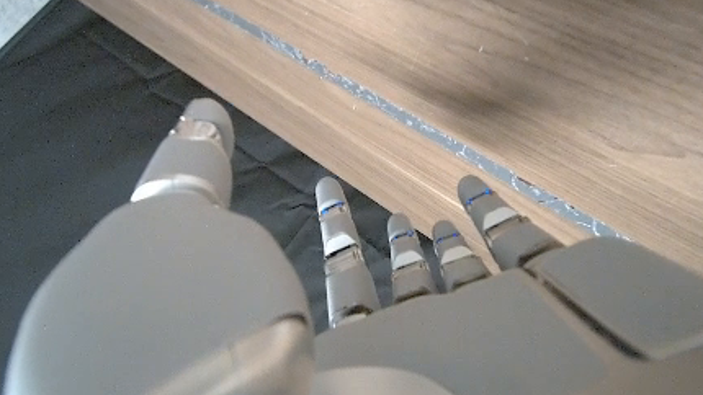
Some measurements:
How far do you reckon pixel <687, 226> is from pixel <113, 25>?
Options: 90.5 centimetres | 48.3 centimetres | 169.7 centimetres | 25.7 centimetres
90.5 centimetres
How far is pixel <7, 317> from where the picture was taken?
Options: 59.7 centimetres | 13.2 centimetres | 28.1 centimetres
59.7 centimetres
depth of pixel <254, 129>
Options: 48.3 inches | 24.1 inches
24.1 inches
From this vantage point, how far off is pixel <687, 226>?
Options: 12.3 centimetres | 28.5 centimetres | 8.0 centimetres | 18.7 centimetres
18.7 centimetres
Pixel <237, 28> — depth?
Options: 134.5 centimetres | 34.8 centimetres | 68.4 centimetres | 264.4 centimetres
34.8 centimetres
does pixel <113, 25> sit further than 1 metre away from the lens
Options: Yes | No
No
